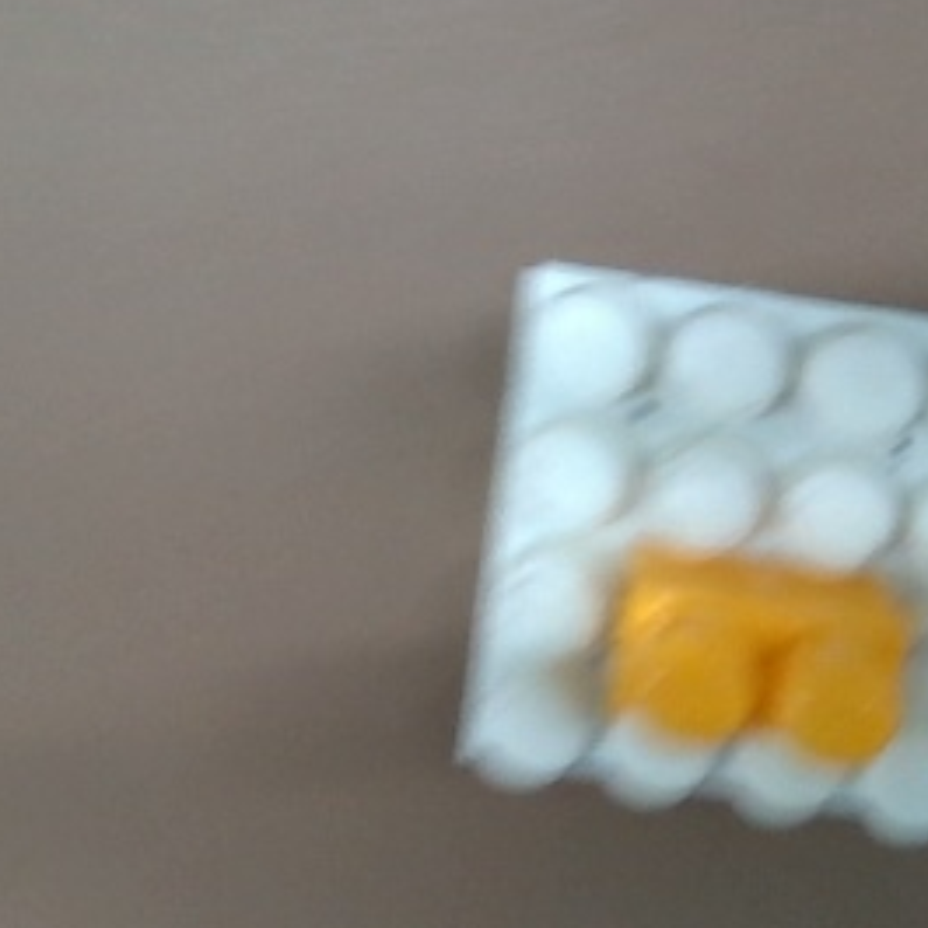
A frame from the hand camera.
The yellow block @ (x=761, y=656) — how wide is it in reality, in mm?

approx. 41 mm

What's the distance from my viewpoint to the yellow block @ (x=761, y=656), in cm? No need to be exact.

approx. 30 cm

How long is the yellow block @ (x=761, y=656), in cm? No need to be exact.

approx. 6 cm

